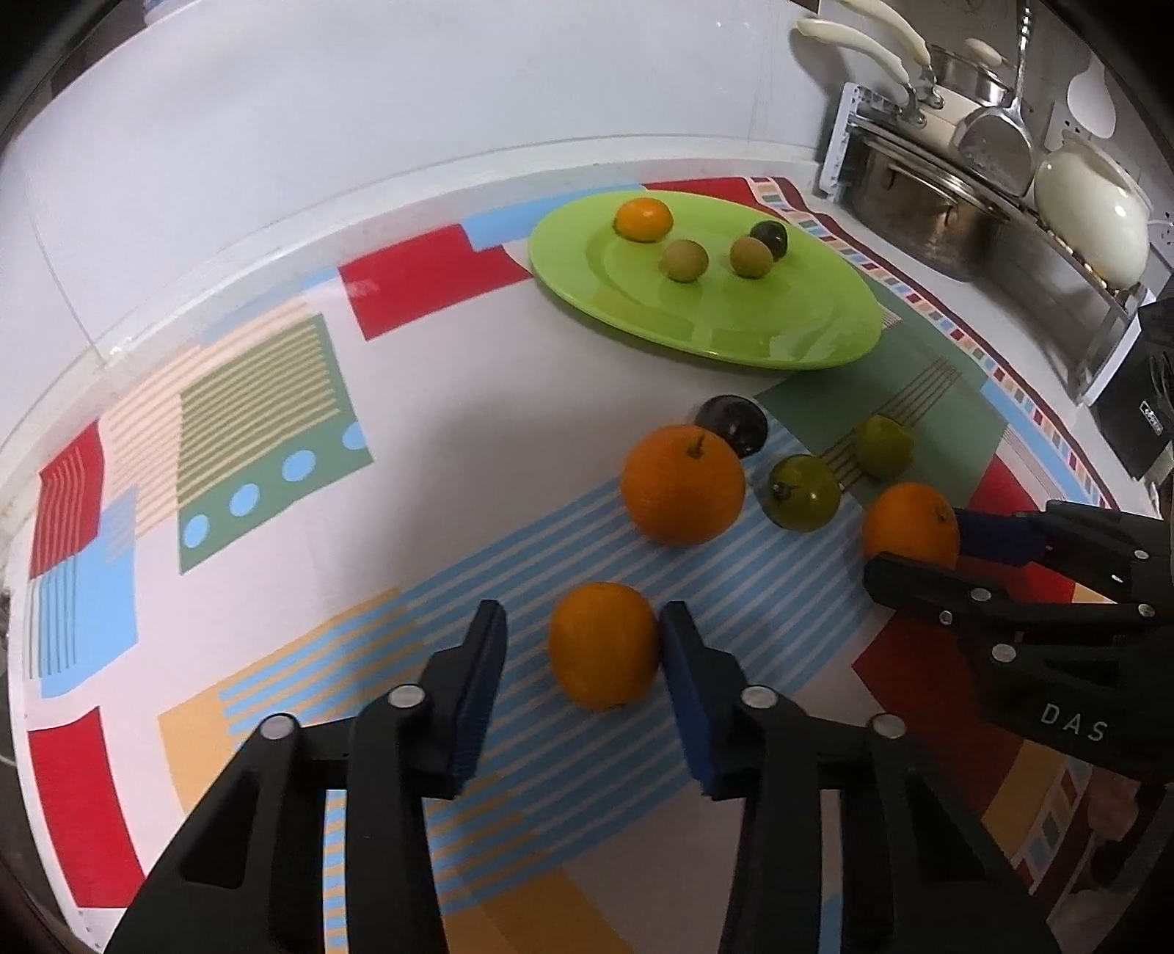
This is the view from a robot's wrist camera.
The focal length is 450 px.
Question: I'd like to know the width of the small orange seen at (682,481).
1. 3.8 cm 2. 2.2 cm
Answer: 1.

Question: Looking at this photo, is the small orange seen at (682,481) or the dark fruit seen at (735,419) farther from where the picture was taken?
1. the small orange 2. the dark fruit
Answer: 2.

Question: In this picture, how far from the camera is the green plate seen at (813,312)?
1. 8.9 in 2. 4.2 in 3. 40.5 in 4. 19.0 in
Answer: 1.

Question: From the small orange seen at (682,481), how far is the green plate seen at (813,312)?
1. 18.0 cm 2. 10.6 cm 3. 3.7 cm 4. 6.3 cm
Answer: 1.

